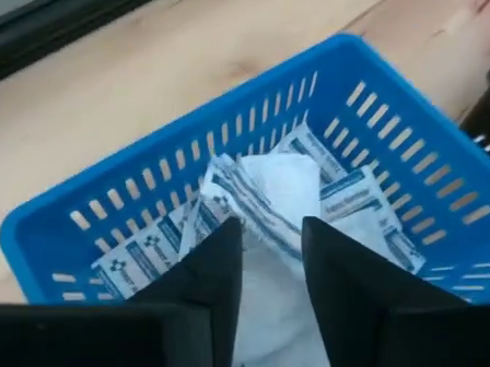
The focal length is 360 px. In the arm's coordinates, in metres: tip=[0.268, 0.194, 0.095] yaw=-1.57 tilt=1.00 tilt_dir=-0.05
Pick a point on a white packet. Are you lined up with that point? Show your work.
White packet: at (271, 210)
Going straight down, the gripper lands at: (262, 275)
Offset right in the picture ≈ 0.003 m
Offset up in the picture ≈ 0.022 m
Picture right, in the arm's axes = (cos(yaw), sin(yaw)) = (cos(-1.57), sin(-1.57)) = (0.001, -1.000)
Picture up, in the arm's axes = (-sin(yaw), cos(yaw)) = (1.000, 0.001)
Move = offset right × picture right + offset up × picture up = 0.003 × (0.001, -1.000) + 0.022 × (1.000, 0.001) = (0.022, -0.003) m
Target = tip + move = (0.268, 0.194) + (0.022, -0.003) = (0.290, 0.191) m
Length of the move = √(0.022² + (-0.003)²) = 0.022 m
Lined up (within 0.02 m)? 0.022 ≥ 0.02, so no
